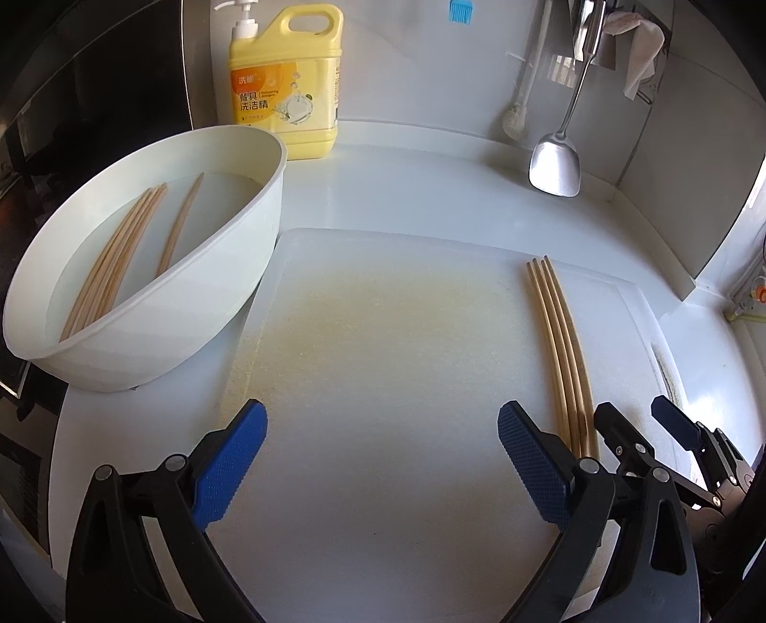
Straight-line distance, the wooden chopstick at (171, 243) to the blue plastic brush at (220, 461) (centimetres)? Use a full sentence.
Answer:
Going straight from the wooden chopstick at (171, 243) to the blue plastic brush at (220, 461) covers 20.4 cm.
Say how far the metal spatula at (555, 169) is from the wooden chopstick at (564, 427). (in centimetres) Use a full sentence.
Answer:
Between the metal spatula at (555, 169) and the wooden chopstick at (564, 427), the distance is 36.5 cm.
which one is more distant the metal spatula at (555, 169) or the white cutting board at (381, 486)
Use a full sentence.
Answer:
Given the metal spatula at (555, 169) and the white cutting board at (381, 486), the farther one from the lens is the metal spatula.
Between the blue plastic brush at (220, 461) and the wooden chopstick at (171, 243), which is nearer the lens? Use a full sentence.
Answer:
Between the wooden chopstick at (171, 243) and the blue plastic brush at (220, 461), the lens is nearest to the blue plastic brush.
